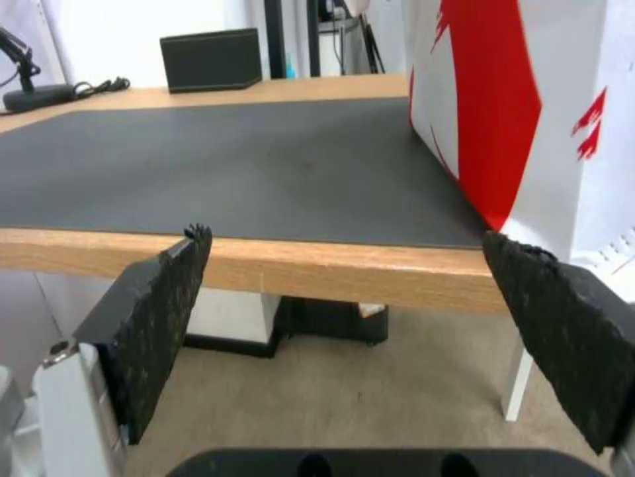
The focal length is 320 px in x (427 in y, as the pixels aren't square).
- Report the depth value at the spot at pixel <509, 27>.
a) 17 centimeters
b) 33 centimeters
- a) 17 centimeters
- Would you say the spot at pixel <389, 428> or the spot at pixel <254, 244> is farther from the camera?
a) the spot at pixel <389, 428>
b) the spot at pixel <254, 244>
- a) the spot at pixel <389, 428>
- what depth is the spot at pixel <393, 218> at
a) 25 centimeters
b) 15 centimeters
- a) 25 centimeters
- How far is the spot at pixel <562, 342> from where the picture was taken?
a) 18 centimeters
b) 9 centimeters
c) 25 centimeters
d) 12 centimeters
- b) 9 centimeters
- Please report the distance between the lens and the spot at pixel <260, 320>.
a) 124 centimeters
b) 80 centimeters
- a) 124 centimeters
